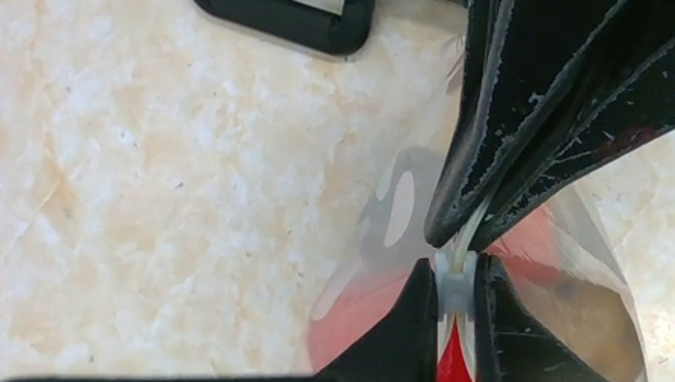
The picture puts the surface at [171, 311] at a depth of 46.0 centimetres.
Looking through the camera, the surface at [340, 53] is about 43.0 centimetres away.
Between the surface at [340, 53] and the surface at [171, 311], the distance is 20.4 centimetres.
